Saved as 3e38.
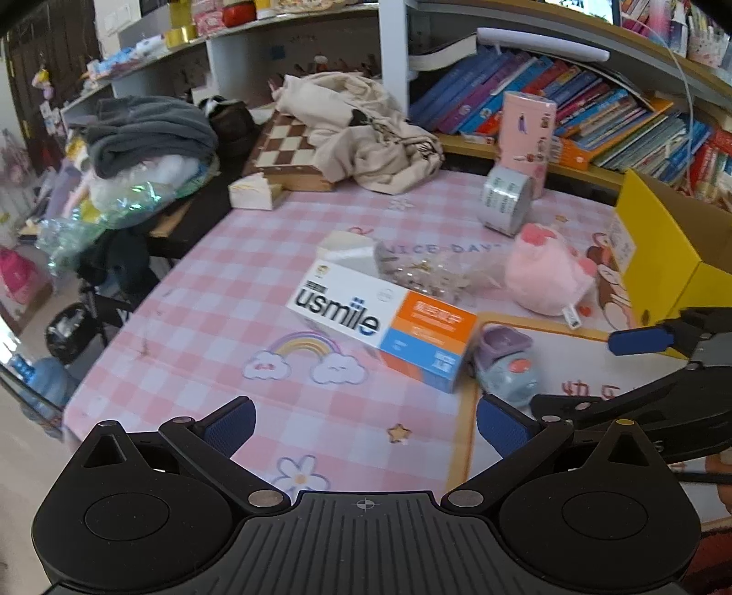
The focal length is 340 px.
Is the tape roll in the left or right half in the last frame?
Right
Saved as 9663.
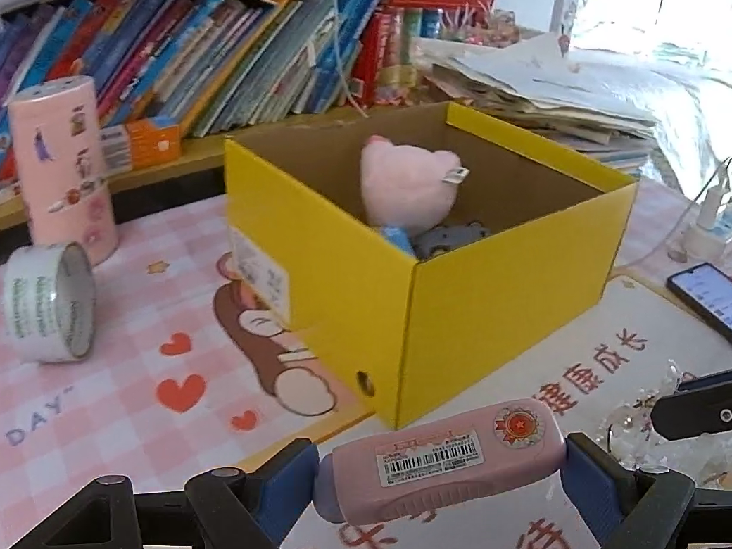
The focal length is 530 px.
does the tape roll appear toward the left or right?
Left
